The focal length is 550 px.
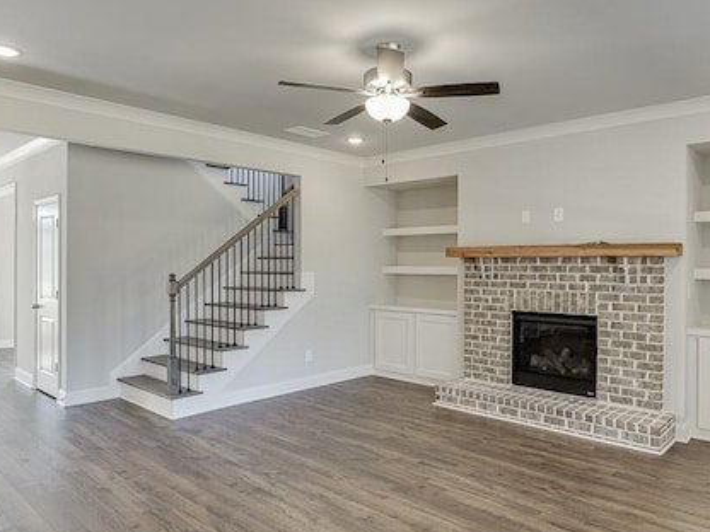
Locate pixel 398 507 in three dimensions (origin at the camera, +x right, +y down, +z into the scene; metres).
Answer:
(0.26, 1.45, 3.28)

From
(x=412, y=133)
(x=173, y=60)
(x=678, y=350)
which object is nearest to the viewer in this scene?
(x=173, y=60)

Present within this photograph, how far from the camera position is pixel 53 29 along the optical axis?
3273mm

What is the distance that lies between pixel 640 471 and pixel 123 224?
527 cm

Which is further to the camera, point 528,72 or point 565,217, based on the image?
point 565,217

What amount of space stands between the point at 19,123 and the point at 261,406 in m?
3.28

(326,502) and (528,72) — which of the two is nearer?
(326,502)

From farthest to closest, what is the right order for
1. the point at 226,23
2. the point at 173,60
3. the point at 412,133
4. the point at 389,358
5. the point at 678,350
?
the point at 389,358 > the point at 412,133 > the point at 678,350 > the point at 173,60 > the point at 226,23

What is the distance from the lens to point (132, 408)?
538 centimetres

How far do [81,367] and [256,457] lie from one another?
99.6 inches

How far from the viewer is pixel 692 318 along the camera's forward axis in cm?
470

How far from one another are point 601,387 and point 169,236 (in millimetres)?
4754

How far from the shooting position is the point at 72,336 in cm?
545

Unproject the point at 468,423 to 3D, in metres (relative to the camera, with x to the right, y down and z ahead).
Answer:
(1.04, 1.44, 4.97)

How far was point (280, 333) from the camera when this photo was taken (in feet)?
19.9

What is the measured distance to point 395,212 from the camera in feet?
24.8

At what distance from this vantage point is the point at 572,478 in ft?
12.2

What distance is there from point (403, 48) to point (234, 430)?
132 inches

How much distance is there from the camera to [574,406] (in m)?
4.76

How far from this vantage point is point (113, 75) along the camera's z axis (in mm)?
4072

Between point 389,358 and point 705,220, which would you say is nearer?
point 705,220

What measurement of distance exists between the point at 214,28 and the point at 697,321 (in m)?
4.64

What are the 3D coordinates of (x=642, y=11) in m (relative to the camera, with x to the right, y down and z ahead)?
(1.58, -1.40, 2.99)
